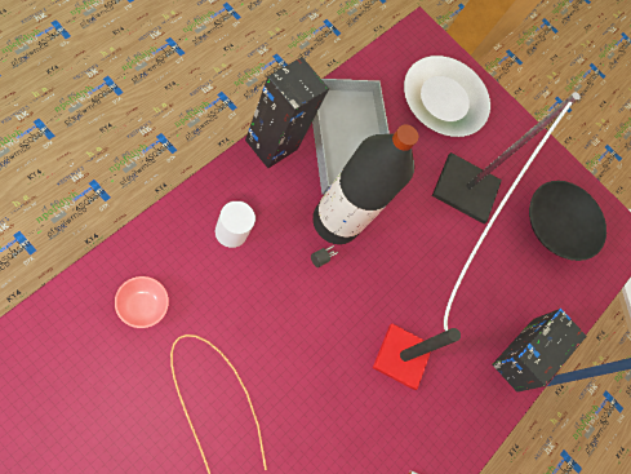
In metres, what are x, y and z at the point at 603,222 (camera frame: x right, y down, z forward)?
(0.541, -0.027, 1.229)

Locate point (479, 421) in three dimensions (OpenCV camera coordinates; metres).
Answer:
(0.269, 0.303, 1.064)

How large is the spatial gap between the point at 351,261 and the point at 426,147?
28.8 centimetres

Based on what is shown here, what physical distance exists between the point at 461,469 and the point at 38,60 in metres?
1.729

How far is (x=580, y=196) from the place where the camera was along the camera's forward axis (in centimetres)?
124.8

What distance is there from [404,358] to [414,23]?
70.1 centimetres

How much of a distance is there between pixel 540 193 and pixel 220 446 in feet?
2.446

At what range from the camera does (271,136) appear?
1040mm

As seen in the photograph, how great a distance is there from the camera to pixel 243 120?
6.880ft

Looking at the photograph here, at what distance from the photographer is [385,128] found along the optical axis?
3.869ft

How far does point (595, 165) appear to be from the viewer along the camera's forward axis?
243.5 cm

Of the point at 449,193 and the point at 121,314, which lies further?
the point at 449,193

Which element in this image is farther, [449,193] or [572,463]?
[572,463]

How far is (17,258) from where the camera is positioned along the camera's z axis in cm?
175.0

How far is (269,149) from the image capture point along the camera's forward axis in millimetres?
1072

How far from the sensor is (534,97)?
97.37 inches

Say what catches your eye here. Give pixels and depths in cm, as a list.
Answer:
- box (285, 111): 96.1 cm
- bowl (567, 220): 125.0 cm
- bottle (365, 185): 90.2 cm
